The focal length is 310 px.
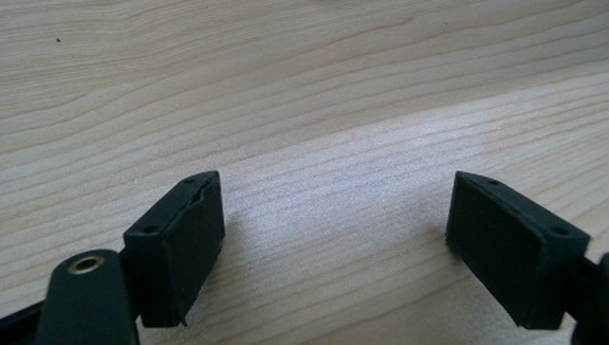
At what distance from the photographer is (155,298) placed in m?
0.06

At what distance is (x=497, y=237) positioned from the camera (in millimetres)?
71

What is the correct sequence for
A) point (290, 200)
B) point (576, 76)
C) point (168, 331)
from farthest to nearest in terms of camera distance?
point (576, 76), point (290, 200), point (168, 331)

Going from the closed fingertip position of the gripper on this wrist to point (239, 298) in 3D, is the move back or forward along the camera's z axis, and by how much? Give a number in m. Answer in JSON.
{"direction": "back", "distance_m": 0.019}

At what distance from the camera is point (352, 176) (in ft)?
0.38

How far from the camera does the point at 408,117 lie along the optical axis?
0.420ft

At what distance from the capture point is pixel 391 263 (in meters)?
0.10

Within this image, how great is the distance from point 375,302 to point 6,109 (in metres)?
0.17

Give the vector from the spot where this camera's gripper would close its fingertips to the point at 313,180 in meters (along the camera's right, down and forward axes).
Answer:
(-0.006, -0.005, 0.001)

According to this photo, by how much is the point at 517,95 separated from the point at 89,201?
17.6cm

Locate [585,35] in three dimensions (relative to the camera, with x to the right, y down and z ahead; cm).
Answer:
(13.7, -6.7, 15.2)

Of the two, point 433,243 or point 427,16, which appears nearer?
point 433,243

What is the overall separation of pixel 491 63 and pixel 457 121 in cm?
4.1

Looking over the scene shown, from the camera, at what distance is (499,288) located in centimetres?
7.1

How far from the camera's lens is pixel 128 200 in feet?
0.36

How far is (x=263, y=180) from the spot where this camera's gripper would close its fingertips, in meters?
0.03

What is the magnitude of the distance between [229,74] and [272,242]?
0.264 feet

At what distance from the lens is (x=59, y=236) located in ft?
0.34

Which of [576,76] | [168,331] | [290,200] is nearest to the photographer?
[168,331]

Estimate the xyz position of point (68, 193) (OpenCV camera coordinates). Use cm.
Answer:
(-8.6, 0.7, 11.2)

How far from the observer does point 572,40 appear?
0.15 metres

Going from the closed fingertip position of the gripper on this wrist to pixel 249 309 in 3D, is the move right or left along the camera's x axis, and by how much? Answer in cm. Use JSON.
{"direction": "left", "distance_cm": 2.6}

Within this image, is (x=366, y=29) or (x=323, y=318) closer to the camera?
(x=323, y=318)

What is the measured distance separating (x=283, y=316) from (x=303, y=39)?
0.404ft

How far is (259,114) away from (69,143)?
7.6 centimetres

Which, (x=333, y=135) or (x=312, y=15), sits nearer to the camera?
(x=333, y=135)

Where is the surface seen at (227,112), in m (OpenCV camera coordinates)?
(-0.032, -0.025, 0.129)
